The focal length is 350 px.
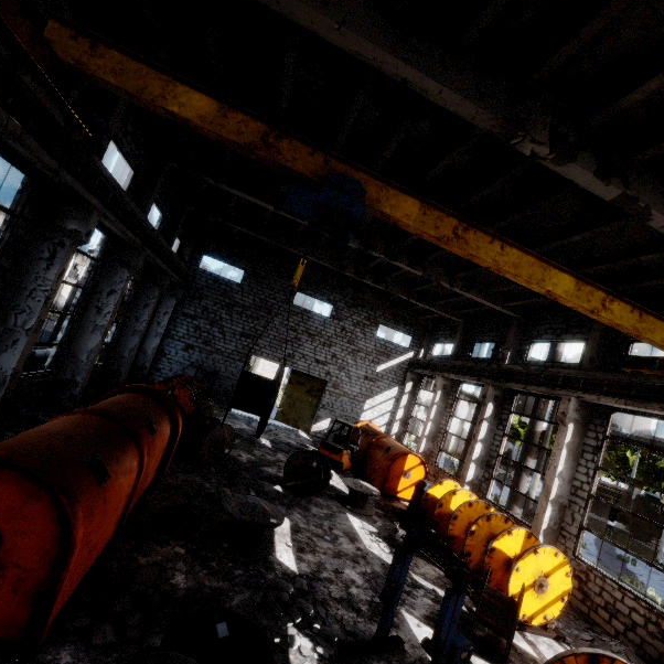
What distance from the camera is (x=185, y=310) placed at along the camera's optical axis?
73.8 feet

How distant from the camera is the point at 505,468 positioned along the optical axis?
160ft

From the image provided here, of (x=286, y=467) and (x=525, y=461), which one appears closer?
(x=286, y=467)

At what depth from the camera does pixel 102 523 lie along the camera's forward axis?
5595 millimetres

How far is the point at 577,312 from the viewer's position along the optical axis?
1465 centimetres

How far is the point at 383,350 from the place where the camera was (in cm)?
2543

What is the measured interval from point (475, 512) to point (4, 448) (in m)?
12.1

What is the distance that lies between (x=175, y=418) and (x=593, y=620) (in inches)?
542

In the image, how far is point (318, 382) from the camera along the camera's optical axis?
24.9 meters

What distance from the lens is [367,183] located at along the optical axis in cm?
766

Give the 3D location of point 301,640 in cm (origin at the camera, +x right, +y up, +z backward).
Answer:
(-52, -530, -599)

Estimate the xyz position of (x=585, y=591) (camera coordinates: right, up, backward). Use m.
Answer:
(7.90, -8.12, -10.78)

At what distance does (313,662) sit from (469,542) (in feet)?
21.2

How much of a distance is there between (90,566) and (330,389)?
62.0 ft

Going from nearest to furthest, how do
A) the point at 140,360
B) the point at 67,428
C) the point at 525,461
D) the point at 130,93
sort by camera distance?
the point at 67,428, the point at 130,93, the point at 525,461, the point at 140,360

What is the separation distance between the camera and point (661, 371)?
1000cm

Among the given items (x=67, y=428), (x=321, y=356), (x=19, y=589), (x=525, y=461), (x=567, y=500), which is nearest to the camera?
(x=19, y=589)

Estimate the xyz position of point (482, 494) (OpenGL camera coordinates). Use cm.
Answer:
(695, -753, -1607)

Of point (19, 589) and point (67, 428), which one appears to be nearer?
point (19, 589)

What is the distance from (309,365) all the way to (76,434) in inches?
730

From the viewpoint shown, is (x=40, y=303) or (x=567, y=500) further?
(x=567, y=500)

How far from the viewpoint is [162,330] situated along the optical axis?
21.8m

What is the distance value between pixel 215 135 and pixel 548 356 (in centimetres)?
1658
